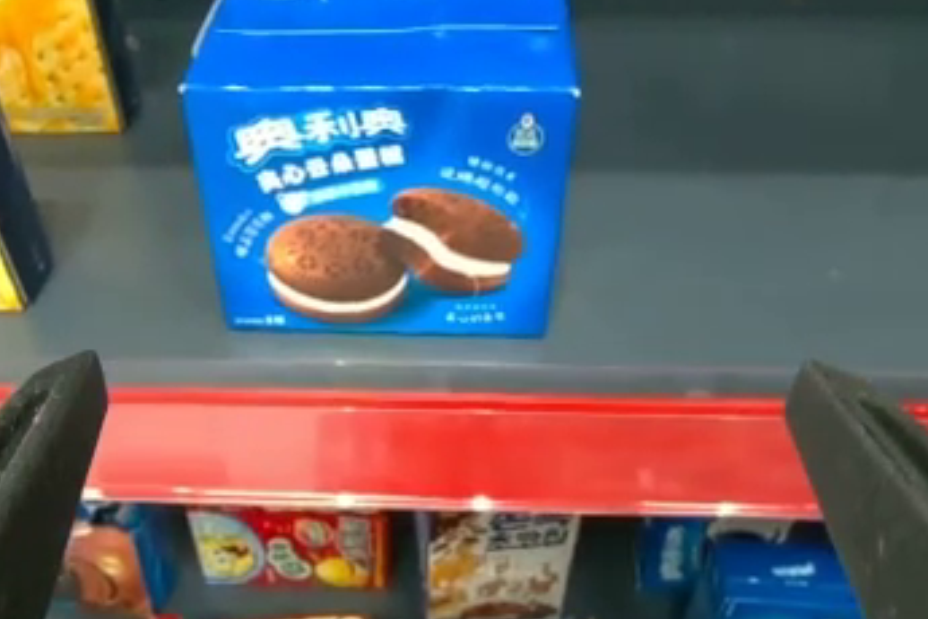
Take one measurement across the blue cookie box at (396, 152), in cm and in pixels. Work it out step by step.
Real size ≈ 9.9 cm
Edge pixels: (192, 152), (568, 152)
Size in pixels = 568 - 192 = 376 px
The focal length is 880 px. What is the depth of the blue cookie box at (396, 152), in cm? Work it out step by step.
Distance = focal length * real size / size in pixels = 880 * 9.9 / 376 = 23.2 cm
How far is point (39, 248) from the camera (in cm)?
29.4
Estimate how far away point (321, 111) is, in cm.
22.3
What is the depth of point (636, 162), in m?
0.351
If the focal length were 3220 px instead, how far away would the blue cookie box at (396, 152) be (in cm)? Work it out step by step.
Distance = focal length * real size / size in pixels = 3220 * 9.9 / 376 = 84.8 cm
